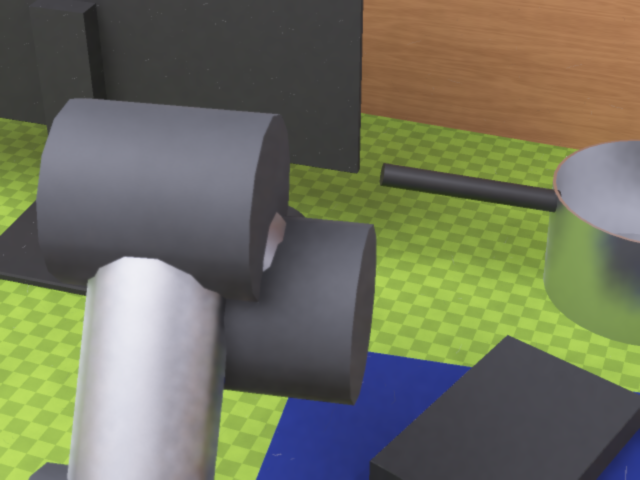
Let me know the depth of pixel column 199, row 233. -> Approximately 58 centimeters.
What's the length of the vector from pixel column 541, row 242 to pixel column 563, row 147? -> About 22 centimeters apart.
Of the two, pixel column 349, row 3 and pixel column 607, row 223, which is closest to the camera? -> Pixel column 349, row 3.
